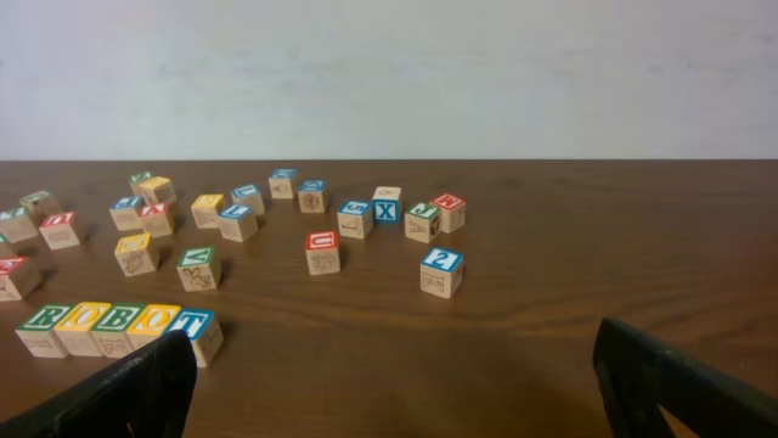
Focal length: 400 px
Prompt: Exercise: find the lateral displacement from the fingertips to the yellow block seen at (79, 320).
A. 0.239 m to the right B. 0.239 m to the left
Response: B. 0.239 m to the left

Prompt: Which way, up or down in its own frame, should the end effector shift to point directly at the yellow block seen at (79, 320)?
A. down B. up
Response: A. down

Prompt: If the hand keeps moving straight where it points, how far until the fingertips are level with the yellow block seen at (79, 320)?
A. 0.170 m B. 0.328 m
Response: A. 0.170 m

